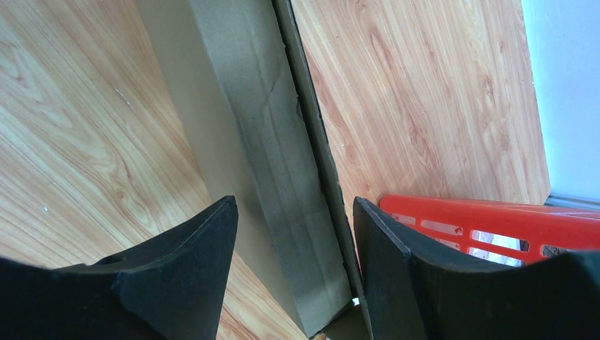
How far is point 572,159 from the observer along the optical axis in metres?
0.64

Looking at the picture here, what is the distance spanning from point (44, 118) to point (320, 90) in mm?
213

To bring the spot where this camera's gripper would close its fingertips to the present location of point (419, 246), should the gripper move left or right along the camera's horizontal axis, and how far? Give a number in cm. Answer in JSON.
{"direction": "right", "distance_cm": 4.0}

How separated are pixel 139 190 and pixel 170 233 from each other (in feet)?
0.46

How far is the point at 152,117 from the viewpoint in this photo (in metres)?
0.21

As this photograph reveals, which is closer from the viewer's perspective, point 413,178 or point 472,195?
point 413,178

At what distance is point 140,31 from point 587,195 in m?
0.89

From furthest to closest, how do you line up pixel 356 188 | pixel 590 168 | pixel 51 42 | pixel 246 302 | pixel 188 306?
1. pixel 590 168
2. pixel 356 188
3. pixel 246 302
4. pixel 51 42
5. pixel 188 306

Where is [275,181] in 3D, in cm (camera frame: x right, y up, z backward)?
(-0.9, -0.6, -12.7)

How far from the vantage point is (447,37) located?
399 mm

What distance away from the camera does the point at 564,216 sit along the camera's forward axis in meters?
0.21

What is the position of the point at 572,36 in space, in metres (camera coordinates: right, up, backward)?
(0.463, 0.221, -0.506)

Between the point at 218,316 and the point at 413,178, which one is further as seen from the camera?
the point at 413,178

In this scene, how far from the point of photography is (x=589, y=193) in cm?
65.8

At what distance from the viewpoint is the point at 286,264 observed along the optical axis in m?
0.14

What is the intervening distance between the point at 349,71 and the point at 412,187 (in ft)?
0.58

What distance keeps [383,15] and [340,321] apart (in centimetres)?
31.0

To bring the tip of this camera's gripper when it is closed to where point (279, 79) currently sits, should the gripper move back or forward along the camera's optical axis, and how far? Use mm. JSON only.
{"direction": "back", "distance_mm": 30}

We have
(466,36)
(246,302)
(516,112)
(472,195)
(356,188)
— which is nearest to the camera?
(246,302)

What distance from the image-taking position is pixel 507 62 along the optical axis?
50.0 cm

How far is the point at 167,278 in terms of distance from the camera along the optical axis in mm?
70

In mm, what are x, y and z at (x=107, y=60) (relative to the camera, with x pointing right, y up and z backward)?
(-124, 70, -197)

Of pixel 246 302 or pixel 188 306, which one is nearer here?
pixel 188 306

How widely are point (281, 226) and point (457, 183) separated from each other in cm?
41.1

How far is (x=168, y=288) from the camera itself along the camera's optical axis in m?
0.07

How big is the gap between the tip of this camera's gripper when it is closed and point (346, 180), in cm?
18.8

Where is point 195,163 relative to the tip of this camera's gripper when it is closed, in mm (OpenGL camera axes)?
(-73, 22, -87)
